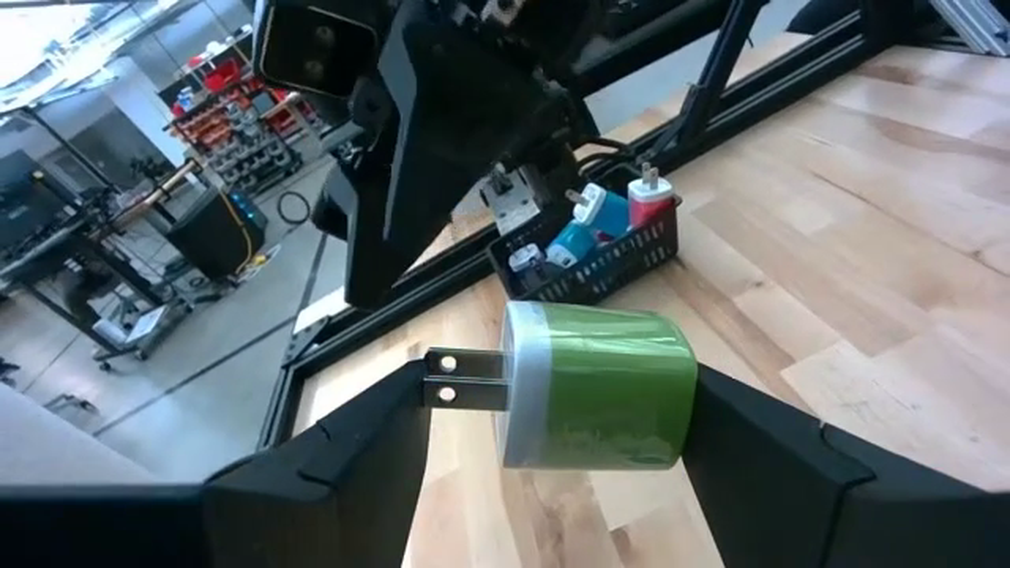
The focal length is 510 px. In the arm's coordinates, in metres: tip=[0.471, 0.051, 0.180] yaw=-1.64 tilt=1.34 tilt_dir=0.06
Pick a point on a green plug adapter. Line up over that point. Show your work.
Green plug adapter: pixel (600, 387)
Going straight down, the gripper lands at: (556, 377)
Gap right in the picture ~ 0.012 m
Gap up in the picture ~ -0.017 m
Picture right, in the arm's axes = (cos(yaw), sin(yaw)) = (cos(-1.64), sin(-1.64)) = (-0.069, -0.998)
Picture up, in the arm's axes = (-sin(yaw), cos(yaw)) = (0.998, -0.069)
Move = gap right * picture right + gap up * picture up = 0.012 * (-0.069, -0.998) + (-0.017) * (0.998, -0.069) = (-0.018, -0.011) m
New position = tip + move = (0.471, 0.051) + (-0.018, -0.011) = (0.453, 0.040) m
Length of the move = sqrt((-0.018)**2 + (-0.011)**2) = 0.021 m
Lined up already (within 0.02 m)? 0.021 >= 0.02, so no
